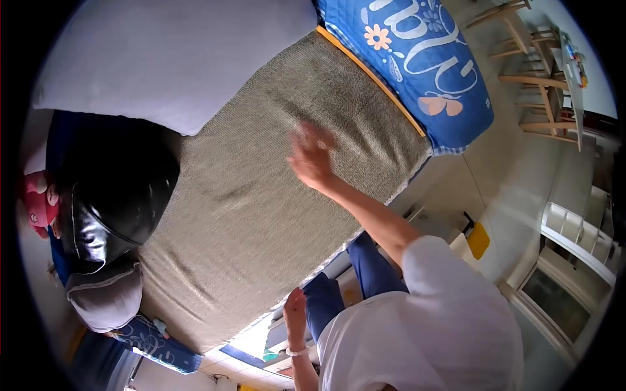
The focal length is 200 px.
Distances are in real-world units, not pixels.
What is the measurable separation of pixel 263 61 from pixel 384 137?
38.0 cm

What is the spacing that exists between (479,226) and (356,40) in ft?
4.078

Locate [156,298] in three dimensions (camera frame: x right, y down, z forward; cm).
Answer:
(-80.4, 49.1, 61.0)

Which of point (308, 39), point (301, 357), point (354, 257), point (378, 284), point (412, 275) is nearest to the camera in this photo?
point (412, 275)

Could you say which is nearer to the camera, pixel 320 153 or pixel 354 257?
pixel 320 153

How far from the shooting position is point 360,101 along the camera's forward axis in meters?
0.481

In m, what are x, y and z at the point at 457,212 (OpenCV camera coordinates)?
(0.992, 0.116, 1.223)

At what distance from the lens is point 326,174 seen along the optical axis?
1.462 ft

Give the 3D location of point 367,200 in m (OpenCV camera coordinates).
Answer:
(0.091, 0.009, 0.403)

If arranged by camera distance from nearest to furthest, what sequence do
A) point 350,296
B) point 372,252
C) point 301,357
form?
1. point 301,357
2. point 372,252
3. point 350,296

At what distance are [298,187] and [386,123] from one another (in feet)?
0.991

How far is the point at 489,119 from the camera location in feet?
1.285

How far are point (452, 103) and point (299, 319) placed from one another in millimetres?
645

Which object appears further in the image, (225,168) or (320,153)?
(225,168)

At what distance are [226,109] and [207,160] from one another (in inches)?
6.06

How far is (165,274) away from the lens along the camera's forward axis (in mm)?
577

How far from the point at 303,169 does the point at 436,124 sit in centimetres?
38.4

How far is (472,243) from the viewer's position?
40.28 inches

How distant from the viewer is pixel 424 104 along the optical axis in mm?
429

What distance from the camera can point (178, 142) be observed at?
463 mm

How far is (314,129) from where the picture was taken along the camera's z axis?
49.8 cm

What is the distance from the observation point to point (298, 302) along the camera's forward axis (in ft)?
1.451
